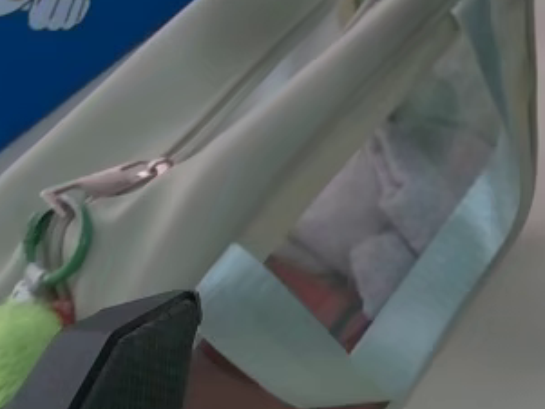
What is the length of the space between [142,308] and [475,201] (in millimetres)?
225

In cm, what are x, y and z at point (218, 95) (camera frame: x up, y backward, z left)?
(3.5, -24.0, 1.7)

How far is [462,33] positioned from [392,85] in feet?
0.194

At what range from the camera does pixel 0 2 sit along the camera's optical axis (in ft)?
1.449

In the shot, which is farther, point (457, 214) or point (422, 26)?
point (457, 214)

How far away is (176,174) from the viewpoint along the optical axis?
19.1 centimetres

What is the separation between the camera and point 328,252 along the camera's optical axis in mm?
289

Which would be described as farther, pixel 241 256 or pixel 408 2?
pixel 408 2

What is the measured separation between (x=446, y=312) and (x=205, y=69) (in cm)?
13.4

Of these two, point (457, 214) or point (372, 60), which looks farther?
point (457, 214)

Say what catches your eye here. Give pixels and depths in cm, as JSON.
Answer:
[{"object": "keychain", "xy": [15, 351], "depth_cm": 16.8}]

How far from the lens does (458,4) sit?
244mm

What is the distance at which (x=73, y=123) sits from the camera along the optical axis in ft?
0.738

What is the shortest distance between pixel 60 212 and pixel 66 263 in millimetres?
14

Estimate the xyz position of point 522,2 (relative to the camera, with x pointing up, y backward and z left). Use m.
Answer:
(0.075, -0.261, -0.093)

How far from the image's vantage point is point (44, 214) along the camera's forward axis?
194 mm

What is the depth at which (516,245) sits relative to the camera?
328 millimetres

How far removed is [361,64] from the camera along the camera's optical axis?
212 mm
